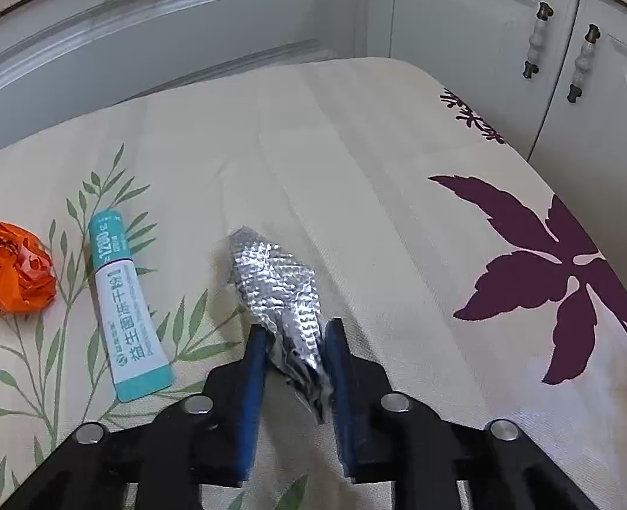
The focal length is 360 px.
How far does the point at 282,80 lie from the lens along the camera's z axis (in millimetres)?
253

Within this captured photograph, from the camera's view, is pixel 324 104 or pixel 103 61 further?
pixel 103 61

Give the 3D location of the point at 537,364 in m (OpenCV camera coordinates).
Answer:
(0.088, 0.043, 0.117)

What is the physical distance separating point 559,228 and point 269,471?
6.88 inches

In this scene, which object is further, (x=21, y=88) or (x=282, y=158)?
(x=21, y=88)

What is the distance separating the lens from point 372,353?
12.4cm

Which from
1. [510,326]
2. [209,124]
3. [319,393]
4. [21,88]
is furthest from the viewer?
[21,88]

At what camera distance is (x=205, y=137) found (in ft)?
0.678

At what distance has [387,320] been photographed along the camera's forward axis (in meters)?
0.132

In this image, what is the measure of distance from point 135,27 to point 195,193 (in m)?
0.412

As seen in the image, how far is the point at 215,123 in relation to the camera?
0.217 metres

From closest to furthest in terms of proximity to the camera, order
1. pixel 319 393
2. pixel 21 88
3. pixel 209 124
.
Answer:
pixel 319 393 → pixel 209 124 → pixel 21 88

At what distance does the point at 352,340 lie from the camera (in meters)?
0.127

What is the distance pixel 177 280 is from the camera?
0.144m

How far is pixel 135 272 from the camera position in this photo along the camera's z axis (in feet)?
0.461

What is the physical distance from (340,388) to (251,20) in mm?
588

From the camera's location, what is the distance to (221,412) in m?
0.079

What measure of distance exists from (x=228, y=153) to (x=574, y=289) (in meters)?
0.195

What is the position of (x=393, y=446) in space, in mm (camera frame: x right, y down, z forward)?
(18, 43, 71)

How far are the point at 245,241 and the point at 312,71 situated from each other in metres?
0.186

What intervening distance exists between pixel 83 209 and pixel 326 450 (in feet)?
0.573

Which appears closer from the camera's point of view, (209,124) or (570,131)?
(209,124)

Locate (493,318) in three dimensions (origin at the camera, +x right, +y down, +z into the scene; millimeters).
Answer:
(72, 25, 130)
